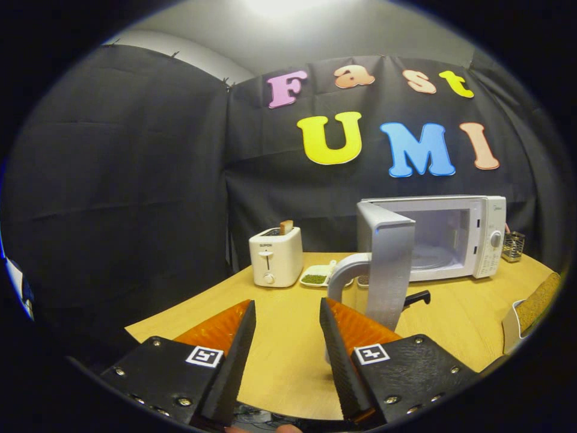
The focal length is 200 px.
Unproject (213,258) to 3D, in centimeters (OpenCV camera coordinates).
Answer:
(-38.0, 24.2, 92.0)

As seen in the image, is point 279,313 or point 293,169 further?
point 293,169

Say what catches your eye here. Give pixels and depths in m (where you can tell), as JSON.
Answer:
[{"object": "wooden table", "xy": [288, 355], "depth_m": 0.231}, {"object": "white toaster", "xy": [276, 255], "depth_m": 0.510}, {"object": "white microwave", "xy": [475, 237]}, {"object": "small wire basket", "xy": [513, 245]}, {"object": "microwave door", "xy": [390, 264], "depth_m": 0.119}]

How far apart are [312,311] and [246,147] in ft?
3.138

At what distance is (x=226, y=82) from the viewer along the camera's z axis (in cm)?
103.6

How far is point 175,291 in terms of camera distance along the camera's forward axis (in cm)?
71.9

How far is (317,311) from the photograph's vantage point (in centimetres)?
37.3

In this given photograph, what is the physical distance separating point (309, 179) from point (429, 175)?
0.564 metres

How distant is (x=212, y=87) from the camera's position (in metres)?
0.922

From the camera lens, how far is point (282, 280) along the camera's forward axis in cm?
51.3

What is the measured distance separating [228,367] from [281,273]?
0.468m

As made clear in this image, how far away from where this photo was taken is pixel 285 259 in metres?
0.514

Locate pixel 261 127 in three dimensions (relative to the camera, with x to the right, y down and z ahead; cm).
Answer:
(-14.5, -56.1, 97.0)

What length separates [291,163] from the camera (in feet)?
3.021

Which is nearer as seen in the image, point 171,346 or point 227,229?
point 171,346

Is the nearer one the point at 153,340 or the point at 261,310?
the point at 153,340

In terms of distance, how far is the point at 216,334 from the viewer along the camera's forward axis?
0.084 m

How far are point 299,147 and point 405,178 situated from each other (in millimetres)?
522
